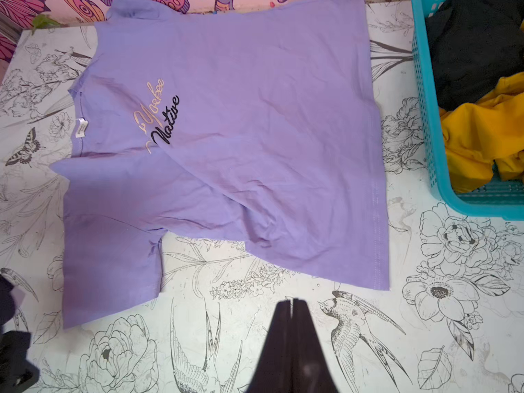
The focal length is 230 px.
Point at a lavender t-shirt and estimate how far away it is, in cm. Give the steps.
Pixel: (231, 143)
Endpoints: (54, 163), (381, 139)
Size in pixels = √((381 - 54)² + (163 - 139)²) = 328 px
True size ≈ 63.9 cm
Distance from the camera = focal length · true size / size in pixels = 230 · 63.9 / 328 = 44.8 cm
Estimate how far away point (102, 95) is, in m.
0.498
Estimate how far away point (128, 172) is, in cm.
44.7
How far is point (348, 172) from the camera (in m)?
0.392
